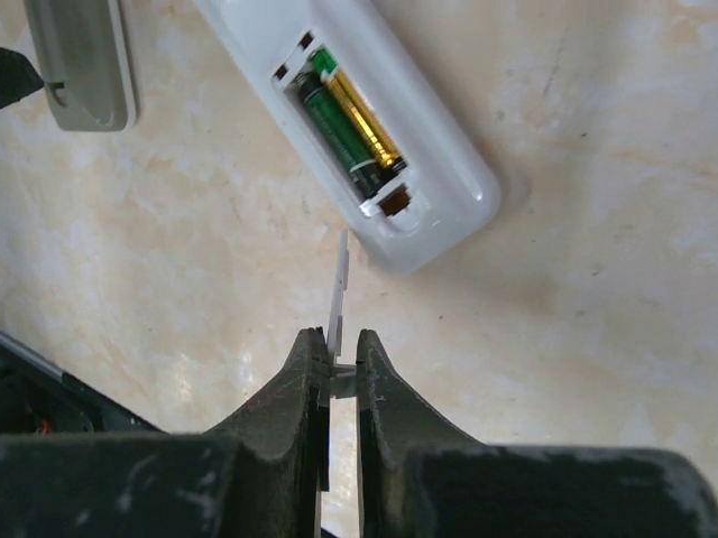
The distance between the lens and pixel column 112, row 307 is 29.7 cm.
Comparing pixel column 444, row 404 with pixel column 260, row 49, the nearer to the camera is pixel column 260, row 49.
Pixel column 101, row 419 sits 35.2 cm from the camera.
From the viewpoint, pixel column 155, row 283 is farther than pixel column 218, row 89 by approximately 6.7 cm.
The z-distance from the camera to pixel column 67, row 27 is 20.1 cm.
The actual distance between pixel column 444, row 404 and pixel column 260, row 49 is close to 14.6 cm.
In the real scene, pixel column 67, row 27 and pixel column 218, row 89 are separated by 7.0 cm, point to point.
